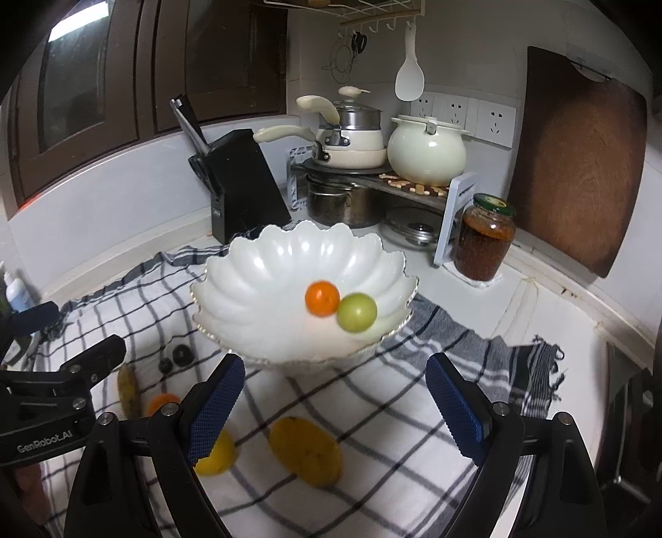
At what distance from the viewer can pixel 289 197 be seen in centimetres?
61.1

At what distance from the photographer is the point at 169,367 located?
262mm

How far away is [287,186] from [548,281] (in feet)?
2.140

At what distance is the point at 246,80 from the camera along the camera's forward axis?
47.4 centimetres

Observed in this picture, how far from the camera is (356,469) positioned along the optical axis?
0.193 m

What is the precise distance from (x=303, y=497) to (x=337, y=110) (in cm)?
61.0

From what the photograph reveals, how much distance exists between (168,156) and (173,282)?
0.896 ft

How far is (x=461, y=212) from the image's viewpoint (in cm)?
40.3

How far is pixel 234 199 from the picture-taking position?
0.457m

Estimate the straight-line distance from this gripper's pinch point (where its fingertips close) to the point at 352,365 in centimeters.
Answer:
17.3

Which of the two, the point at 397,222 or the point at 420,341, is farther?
the point at 397,222

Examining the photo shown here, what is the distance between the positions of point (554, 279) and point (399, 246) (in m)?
0.366

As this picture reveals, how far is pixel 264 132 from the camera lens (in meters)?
0.381

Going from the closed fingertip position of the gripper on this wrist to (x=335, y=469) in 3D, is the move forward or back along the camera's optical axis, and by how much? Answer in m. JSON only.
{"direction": "forward", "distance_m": 0.043}

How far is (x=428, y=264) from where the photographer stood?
470 mm

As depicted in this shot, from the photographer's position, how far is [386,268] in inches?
14.57

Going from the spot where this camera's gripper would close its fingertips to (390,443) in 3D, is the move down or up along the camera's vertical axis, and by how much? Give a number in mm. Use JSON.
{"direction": "down", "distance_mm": 120}

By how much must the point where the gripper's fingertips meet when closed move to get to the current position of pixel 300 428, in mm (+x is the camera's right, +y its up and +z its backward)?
(-31, -89, -67)

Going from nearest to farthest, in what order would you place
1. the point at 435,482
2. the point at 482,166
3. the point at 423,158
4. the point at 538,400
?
the point at 435,482
the point at 538,400
the point at 423,158
the point at 482,166

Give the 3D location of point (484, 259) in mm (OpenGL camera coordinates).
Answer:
(262, 43, -393)

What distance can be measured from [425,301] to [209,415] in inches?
13.30

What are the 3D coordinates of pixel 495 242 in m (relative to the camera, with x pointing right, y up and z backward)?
(0.270, 0.070, -0.365)

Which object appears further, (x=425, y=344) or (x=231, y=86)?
(x=231, y=86)

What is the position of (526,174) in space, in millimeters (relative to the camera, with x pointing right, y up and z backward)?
(370, 212, -358)

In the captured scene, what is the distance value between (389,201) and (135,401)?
612mm

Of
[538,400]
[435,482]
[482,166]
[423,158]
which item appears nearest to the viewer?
[435,482]

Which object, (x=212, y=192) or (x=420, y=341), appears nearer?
(x=420, y=341)
